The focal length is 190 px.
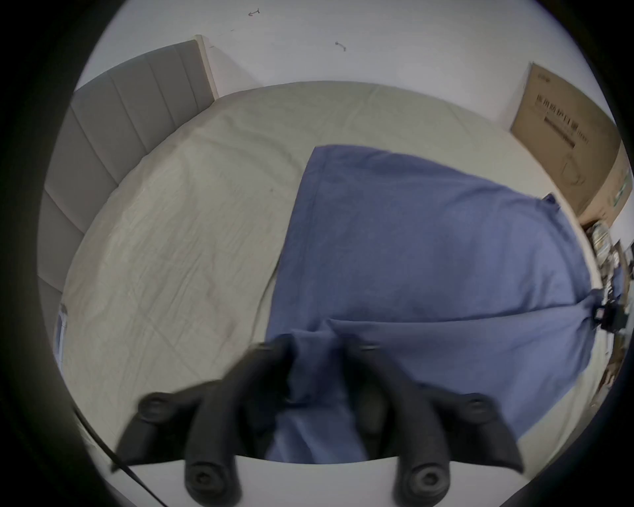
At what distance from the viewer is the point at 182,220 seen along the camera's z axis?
0.18 m

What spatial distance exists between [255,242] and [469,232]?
238 mm

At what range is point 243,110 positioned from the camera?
0.38 m

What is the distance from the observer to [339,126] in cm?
27.0

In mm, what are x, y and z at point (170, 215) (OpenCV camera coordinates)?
(-186, -49, 187)

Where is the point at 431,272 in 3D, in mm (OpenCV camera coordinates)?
(109, 18, 158)

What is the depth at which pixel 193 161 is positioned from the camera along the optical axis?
0.25 m

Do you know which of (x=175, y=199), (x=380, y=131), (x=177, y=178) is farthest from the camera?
(x=380, y=131)

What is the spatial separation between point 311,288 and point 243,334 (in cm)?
6.1

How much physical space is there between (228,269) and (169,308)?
0.230ft

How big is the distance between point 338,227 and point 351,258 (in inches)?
1.19

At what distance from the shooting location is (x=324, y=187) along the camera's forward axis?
189mm

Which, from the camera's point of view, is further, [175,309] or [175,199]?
[175,199]

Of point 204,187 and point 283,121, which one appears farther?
point 283,121

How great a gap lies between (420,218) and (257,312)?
188mm

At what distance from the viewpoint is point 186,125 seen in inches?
16.46

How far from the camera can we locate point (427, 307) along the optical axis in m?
0.15

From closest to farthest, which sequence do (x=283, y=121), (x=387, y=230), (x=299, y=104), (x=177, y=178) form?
(x=387, y=230), (x=177, y=178), (x=283, y=121), (x=299, y=104)

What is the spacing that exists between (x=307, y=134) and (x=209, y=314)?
0.28 metres

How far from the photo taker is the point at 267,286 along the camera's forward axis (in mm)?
139

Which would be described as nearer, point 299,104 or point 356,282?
point 356,282

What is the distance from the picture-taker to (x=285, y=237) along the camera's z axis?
160 mm

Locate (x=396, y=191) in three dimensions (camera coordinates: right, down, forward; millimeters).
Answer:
(95, -76, 206)
